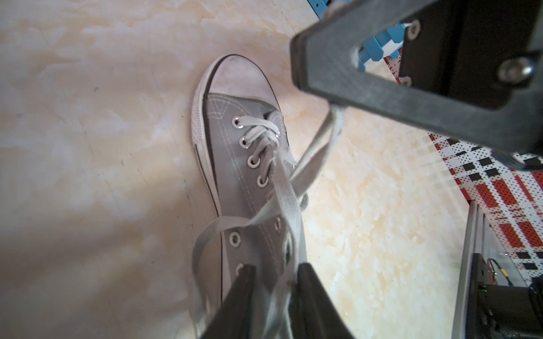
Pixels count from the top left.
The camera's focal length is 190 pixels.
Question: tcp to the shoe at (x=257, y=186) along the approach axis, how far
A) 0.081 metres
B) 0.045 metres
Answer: B

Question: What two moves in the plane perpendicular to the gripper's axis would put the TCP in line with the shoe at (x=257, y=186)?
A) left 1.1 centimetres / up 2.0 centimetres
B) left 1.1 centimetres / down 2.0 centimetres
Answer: A

